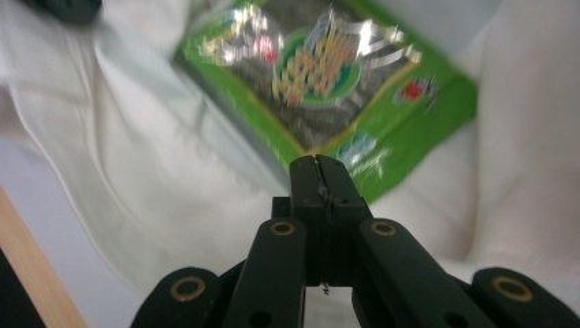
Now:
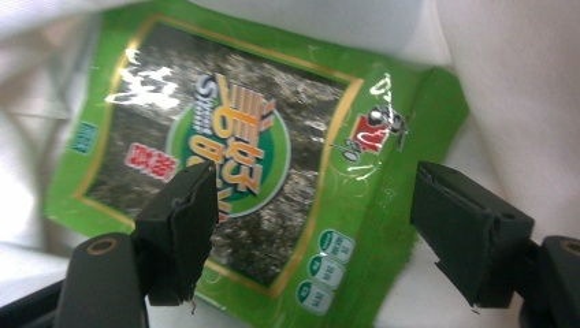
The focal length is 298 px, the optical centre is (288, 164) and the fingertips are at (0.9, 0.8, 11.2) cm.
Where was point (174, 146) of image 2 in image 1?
[284, 48]
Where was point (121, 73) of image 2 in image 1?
out of view
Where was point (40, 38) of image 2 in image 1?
out of view
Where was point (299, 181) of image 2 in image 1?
[356, 101]
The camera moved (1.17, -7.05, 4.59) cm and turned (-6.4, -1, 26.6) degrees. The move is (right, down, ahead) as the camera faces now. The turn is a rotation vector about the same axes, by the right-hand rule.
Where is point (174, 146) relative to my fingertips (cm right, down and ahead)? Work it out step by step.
In image 1: (284, 48)
Lens distortion: small
Corrected for the turn = (284, 48) rotated by (6.4, 1, -26.6) degrees = (227, 23)
Shift in y = 23 - 146 = -123 px
Pixels from centre = 23 - 164 = -141 px
Depth = (focal length × move down - pixels from centre × move ahead) / shift = (298 × (-7.05) - (-141) × 4.59) / (-123) = (-2100.9 - (-647.19)) / (-123) = -1453.71 / (-123) = 11.8 cm
Right of the camera = (x - centre x) × depth / focal length = (174 - 288) × 11.8 / 298 = -4.5 cm
Down from the camera = (y - centre y) × depth / focal length = (146 - 164) × 11.8 / 298 = -0.7 cm
From the fingertips = (right, down, depth) - fingertips = (-4.5, -0.7, 11.8) - (0.9, 0.8, 11.2) = (-5.4, -1.5, 0.6) cm
Between the fingers? no
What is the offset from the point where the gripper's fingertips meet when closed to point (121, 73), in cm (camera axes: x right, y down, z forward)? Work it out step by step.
In image 1: out of view, so can't triangulate
Depth by eye ≈ 12.2 cm
Right of the camera = (x - centre x) × depth / focal length = (121 - 288) × 12.2 / 298 = -6.8 cm
Down from the camera = (y - centre y) × depth / focal length = (73 - 164) × 12.2 / 298 = -3.7 cm
From the fingertips = (right, down, depth) - fingertips = (-6.8, -3.7, 12.2) - (0.9, 0.8, 11.2) = (-7.7, -4.5, 1.0) cm
Between the fingers? no
